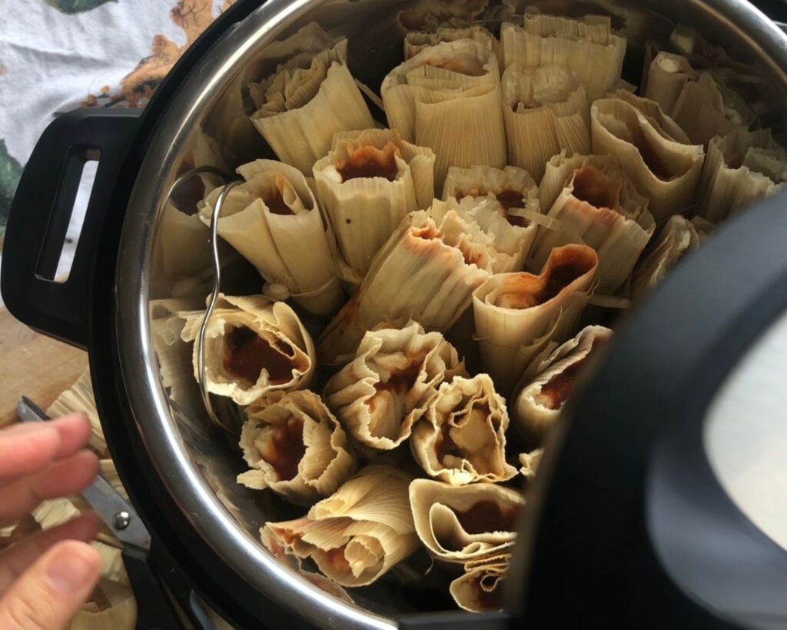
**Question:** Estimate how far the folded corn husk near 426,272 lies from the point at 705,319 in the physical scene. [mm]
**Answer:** 164 millimetres

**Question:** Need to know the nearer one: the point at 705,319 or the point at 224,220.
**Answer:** The point at 705,319

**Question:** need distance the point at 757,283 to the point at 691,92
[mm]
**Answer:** 186 millimetres

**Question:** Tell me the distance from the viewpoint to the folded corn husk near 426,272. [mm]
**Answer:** 397 millimetres

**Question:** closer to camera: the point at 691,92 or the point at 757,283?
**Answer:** The point at 757,283

